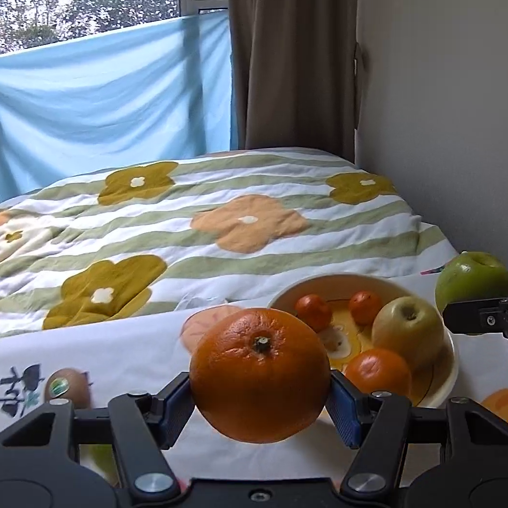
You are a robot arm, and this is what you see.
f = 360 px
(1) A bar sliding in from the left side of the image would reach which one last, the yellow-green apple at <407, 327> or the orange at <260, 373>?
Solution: the yellow-green apple
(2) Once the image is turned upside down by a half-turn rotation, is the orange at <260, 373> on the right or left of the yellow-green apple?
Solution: right
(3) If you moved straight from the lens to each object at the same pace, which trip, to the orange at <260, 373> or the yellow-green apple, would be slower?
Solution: the yellow-green apple
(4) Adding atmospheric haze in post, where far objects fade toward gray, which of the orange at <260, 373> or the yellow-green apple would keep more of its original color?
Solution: the orange
